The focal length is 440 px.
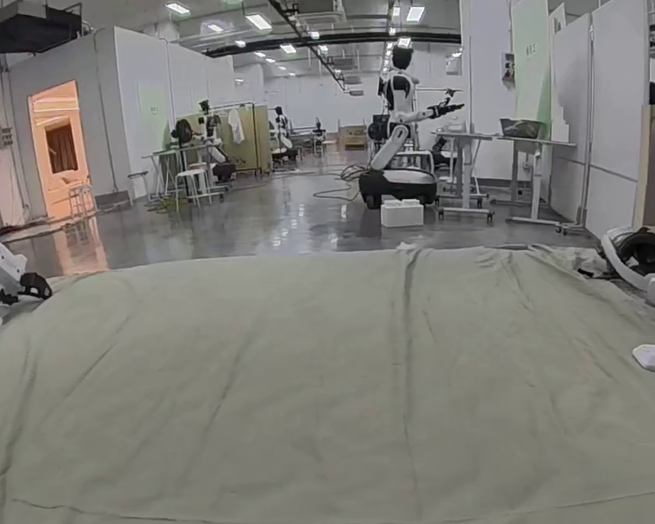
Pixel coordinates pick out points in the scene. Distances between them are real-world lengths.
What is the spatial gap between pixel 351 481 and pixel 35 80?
8424 millimetres

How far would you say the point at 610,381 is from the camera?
0.449m

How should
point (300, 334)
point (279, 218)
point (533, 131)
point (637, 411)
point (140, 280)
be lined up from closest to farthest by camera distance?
point (637, 411)
point (300, 334)
point (140, 280)
point (533, 131)
point (279, 218)

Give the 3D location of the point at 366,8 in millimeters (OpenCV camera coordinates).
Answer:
(625, -4370, 6940)

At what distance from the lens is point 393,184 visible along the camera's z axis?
13.323ft

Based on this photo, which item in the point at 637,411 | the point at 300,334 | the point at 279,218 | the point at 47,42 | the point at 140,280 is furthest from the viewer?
the point at 47,42

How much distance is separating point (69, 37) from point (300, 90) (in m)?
4.007

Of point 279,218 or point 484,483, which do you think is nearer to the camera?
point 484,483

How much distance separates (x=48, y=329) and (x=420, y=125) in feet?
13.959

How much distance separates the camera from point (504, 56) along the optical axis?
5343 mm

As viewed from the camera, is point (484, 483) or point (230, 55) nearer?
point (484, 483)

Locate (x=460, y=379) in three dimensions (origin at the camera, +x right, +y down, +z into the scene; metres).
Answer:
(0.152, 0.129, 0.476)

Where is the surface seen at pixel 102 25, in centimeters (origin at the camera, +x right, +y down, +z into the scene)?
(-373.4, -433.9, 657.7)

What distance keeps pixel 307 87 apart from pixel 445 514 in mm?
7187

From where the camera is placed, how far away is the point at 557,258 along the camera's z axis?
0.903m

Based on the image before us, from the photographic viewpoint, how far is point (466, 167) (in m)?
3.992

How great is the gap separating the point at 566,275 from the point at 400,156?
12.534 feet

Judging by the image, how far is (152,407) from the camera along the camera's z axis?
1.497 feet

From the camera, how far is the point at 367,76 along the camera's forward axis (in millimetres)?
6710

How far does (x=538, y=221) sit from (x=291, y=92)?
4616mm

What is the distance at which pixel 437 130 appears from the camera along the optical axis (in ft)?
13.619

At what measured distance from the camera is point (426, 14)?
6691 millimetres

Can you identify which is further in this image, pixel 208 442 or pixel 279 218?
pixel 279 218
